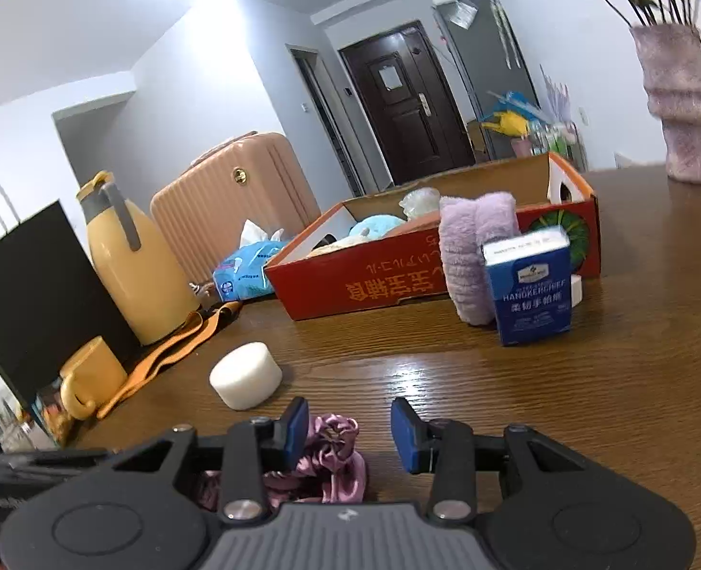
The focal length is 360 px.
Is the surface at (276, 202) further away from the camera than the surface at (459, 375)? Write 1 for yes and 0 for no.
1
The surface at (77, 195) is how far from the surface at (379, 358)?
589 millimeters
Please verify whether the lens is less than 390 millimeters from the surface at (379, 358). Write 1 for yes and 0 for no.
1
